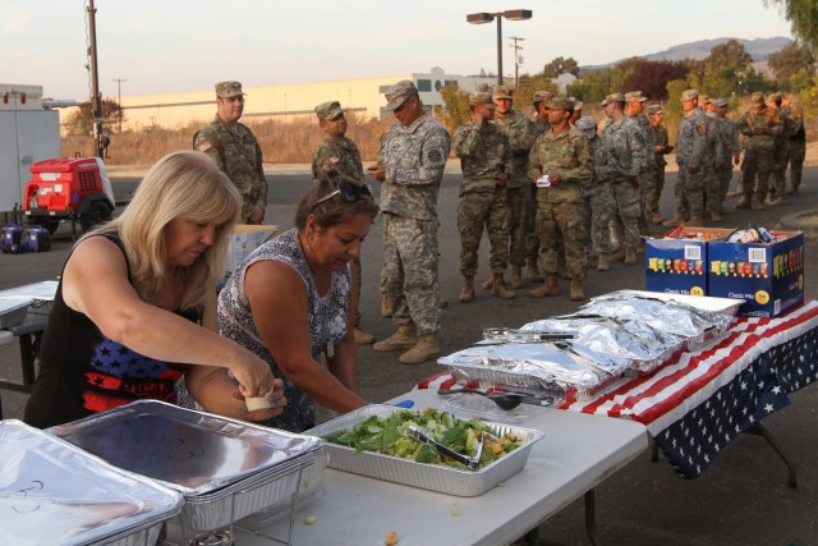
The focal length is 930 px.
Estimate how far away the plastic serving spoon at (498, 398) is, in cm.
268.2
